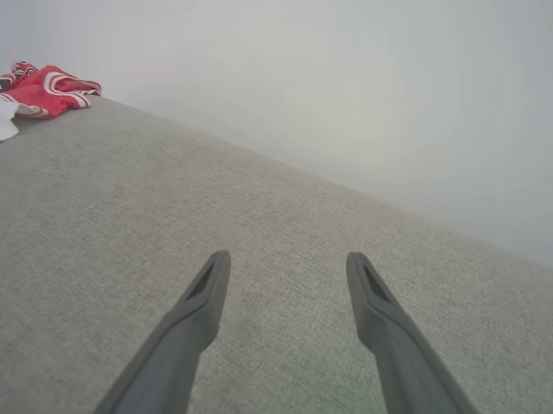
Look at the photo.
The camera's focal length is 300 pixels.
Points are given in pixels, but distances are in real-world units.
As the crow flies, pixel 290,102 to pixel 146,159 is 279 mm.
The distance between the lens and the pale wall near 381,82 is 414 mm.
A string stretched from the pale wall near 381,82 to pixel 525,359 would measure 364 mm.
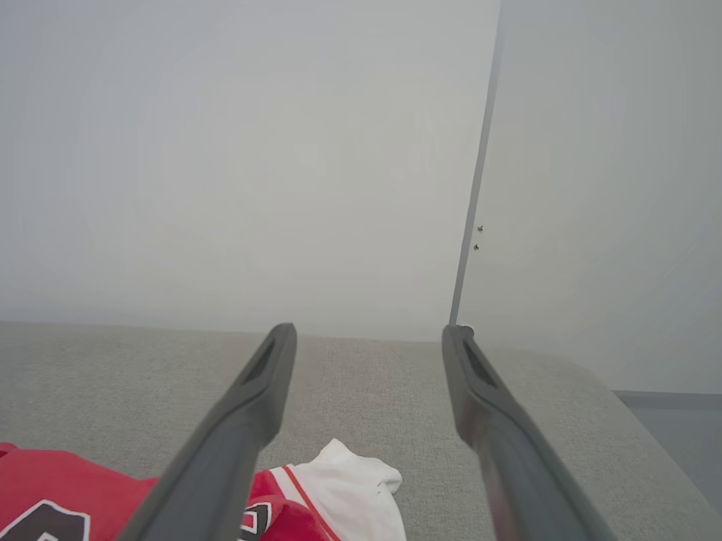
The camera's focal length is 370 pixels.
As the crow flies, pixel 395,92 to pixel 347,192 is 178 mm.
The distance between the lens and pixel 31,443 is 334 mm.
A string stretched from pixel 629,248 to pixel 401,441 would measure 694 mm.
